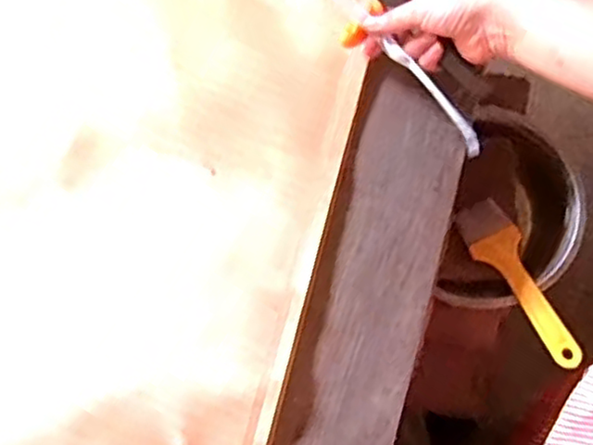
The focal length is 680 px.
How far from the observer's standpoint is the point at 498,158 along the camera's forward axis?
25.69 inches

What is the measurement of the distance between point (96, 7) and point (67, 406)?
342mm

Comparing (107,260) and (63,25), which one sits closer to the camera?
(107,260)

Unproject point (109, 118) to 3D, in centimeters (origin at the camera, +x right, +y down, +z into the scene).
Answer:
(-15.8, -8.8, 57.5)

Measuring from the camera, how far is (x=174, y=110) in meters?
0.57

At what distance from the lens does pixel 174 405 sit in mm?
510

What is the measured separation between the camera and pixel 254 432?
504mm

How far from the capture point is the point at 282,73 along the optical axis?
57.5cm

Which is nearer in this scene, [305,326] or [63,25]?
[305,326]

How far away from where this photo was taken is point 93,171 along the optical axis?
0.56 metres

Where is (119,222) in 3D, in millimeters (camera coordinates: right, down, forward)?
(-143, 0, 547)

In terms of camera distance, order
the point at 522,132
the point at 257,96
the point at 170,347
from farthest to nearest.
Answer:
the point at 522,132 > the point at 257,96 > the point at 170,347

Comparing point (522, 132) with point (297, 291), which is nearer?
point (297, 291)

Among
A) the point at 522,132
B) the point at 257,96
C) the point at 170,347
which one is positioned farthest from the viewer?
the point at 522,132

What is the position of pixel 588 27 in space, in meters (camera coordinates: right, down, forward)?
(0.187, -0.125, 0.436)

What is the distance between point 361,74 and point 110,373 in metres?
0.31

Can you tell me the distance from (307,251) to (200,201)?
0.312ft

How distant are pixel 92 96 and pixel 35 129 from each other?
0.178 ft

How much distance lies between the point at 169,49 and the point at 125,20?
0.161ft

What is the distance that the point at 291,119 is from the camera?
569mm

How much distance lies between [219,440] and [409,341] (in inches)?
6.57

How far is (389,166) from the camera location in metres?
0.57

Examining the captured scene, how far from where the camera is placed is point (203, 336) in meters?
0.52
